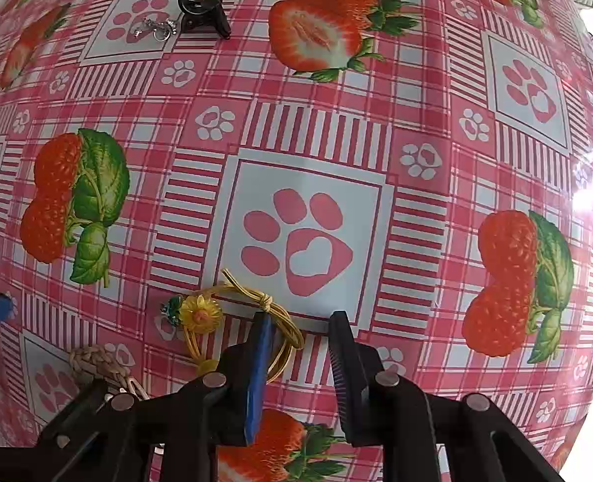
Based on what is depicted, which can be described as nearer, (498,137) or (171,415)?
(171,415)

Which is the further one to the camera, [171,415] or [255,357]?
[255,357]

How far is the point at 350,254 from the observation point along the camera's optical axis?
129mm

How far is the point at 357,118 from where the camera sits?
0.13m

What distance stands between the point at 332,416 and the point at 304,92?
0.504 feet

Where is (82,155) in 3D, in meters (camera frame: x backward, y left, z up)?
(-0.134, 0.119, 0.048)

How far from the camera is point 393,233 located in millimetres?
129

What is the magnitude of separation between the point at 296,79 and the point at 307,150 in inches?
1.53

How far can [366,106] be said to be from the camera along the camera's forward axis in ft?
0.44

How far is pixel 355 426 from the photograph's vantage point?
0.199 ft

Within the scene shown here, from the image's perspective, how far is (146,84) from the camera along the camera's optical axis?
0.446 ft

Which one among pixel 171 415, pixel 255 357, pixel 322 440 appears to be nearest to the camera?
pixel 171 415

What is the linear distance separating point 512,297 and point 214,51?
0.20 metres

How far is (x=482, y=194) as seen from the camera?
130 mm

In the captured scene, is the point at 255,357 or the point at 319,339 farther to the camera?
the point at 319,339

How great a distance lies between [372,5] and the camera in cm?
13.7

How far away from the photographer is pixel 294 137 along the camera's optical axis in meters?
0.13

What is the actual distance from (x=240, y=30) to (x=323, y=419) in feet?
0.67

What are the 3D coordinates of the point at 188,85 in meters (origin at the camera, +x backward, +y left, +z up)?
(-0.136, 0.055, 0.080)

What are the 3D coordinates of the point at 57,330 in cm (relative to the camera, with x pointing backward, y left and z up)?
(-12.9, 13.7, -5.0)

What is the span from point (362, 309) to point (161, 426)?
0.09 metres

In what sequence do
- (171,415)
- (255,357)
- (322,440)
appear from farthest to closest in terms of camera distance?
(322,440)
(255,357)
(171,415)
